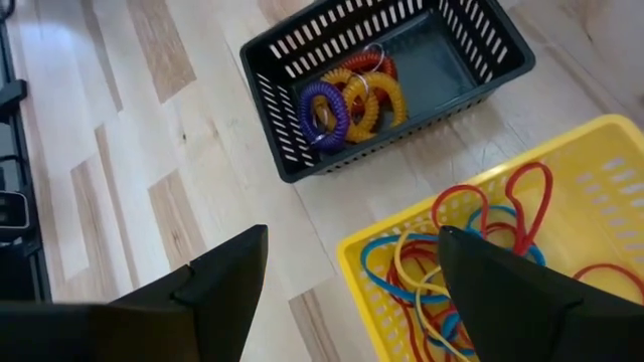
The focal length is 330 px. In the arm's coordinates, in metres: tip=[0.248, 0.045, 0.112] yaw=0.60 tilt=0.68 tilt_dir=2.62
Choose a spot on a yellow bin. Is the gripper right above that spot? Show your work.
Yellow bin: pixel (591, 231)
Spot straight below the gripper: (388, 248)
Gap right in the image ≈ 0.112 m
Gap up in the image ≈ 0.009 m
Image right, in the arm's axes = (cos(yaw), sin(yaw)) = (cos(0.60), sin(0.60)) = (0.825, 0.565)
Image up, in the arm's axes = (-sin(yaw), cos(yaw)) = (-0.565, 0.825)
Move = gap right · image right + gap up · image up = 0.112 · (0.825, 0.565) + 0.009 · (-0.565, 0.825) = (0.087, 0.071) m
Target = tip + move = (0.248, 0.045) + (0.087, 0.071) = (0.335, 0.116) m
Distance to move = √(0.087² + 0.071²) = 0.112 m
Lined up (within 0.02 m)? 0.112 ≥ 0.02, so no
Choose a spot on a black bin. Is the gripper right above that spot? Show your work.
Black bin: pixel (453, 41)
Spot straight below the gripper: (388, 248)
Gap right in the image ≈ 0.049 m
Gap up in the image ≈ 0.148 m
Image right, in the arm's axes = (cos(yaw), sin(yaw)) = (cos(0.60), sin(0.60)) = (0.825, 0.565)
Image up, in the arm's axes = (-sin(yaw), cos(yaw)) = (-0.565, 0.825)
Move = gap right · image right + gap up · image up = 0.049 · (0.825, 0.565) + 0.148 · (-0.565, 0.825) = (-0.043, 0.150) m
Target = tip + move = (0.248, 0.045) + (-0.043, 0.150) = (0.205, 0.195) m
Distance to move = √((-0.043)² + 0.150²) = 0.156 m
Lined up (within 0.02 m)? 0.156 ≥ 0.02, so no
